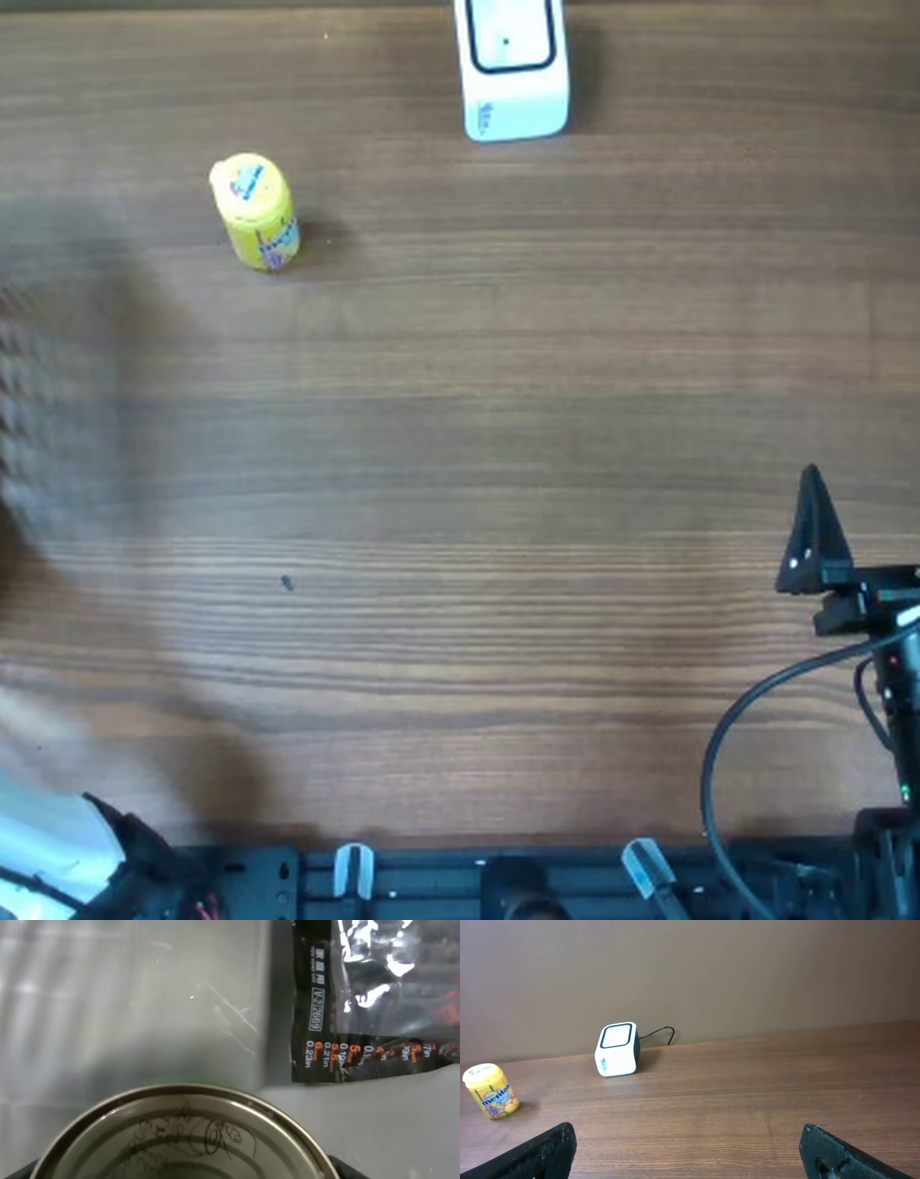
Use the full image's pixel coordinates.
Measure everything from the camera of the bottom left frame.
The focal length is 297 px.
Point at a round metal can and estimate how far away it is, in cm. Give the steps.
Location: (187, 1159)
Endpoints: (41, 1158), (327, 1158)
Apparent span = 327 - 41 = 286 px
Physical span ≈ 6.6 cm
Depth = focal length × physical span / apparent span = 297 × 6.6 / 286 = 6.9 cm
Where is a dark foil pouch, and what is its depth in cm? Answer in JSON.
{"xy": [388, 986], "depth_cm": 8.3}
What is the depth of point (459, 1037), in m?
0.085
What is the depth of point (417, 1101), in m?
0.097
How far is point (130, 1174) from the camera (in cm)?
6.8
